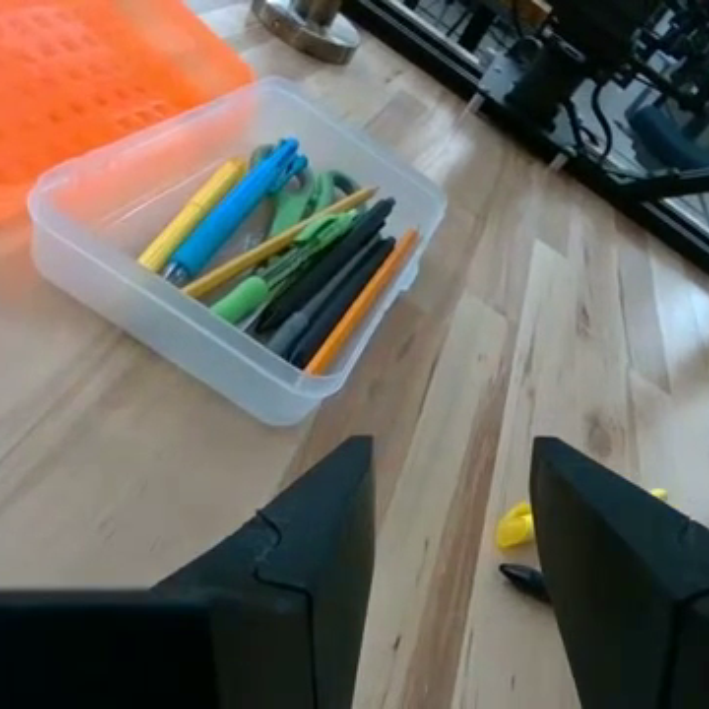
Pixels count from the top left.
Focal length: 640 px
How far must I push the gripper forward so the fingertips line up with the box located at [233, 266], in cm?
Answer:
18.5
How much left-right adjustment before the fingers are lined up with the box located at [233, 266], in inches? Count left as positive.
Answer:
3.4
